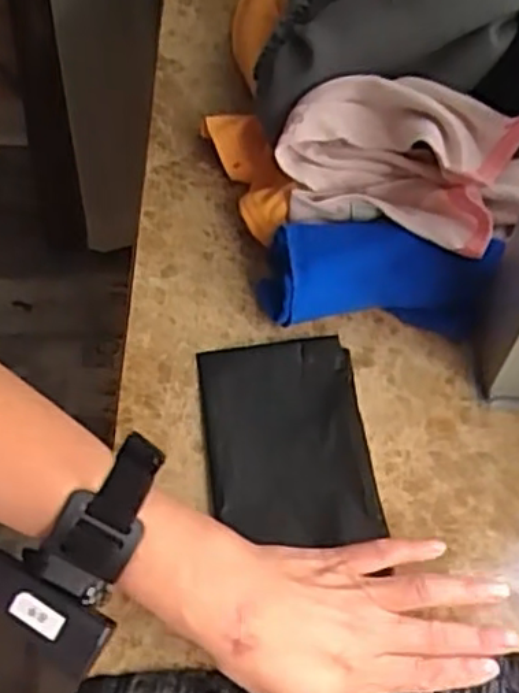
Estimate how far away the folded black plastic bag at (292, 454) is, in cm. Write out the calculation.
Opposite edges: (279, 341), (308, 548)
Actual size ≈ 12.2 cm
Apparent size = √((308 − 279)² + (548 − 341)²) = 209 px
Focal length ≈ 830 px
Depth = focal length × actual size ÷ apparent size = 830 × 12.2 ÷ 209 = 48.4 cm
